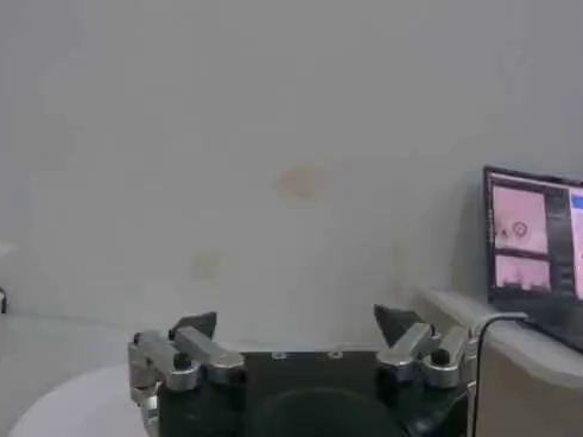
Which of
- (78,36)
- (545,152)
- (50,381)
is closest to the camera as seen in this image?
(50,381)

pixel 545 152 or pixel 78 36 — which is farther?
pixel 545 152

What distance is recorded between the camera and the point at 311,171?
2.353ft

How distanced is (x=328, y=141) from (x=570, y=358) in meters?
0.476

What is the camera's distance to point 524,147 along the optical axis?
0.753 metres

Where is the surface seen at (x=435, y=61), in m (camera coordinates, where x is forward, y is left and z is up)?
(0.718, -0.263, 0.288)

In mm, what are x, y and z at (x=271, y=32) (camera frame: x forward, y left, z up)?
(688, 36, 329)

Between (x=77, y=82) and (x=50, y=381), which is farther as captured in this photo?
(x=77, y=82)

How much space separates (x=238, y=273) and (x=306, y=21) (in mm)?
471

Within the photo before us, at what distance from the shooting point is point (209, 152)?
0.699m

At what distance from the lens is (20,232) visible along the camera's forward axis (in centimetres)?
68.7

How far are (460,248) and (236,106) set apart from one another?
501 millimetres

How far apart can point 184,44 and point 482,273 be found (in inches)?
27.71

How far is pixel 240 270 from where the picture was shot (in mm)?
722

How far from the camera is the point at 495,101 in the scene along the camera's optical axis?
0.738 metres

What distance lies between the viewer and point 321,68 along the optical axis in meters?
0.701

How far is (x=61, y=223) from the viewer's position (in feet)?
2.268

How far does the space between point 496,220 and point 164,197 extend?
600 millimetres

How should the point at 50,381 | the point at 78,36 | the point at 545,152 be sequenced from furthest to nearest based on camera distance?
the point at 545,152 > the point at 78,36 > the point at 50,381

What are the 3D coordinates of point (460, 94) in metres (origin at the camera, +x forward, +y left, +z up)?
(0.729, -0.313, 0.230)

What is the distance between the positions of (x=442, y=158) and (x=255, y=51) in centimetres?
39.6

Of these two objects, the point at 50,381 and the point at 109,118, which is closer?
the point at 50,381

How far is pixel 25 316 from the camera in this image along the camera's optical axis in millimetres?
691
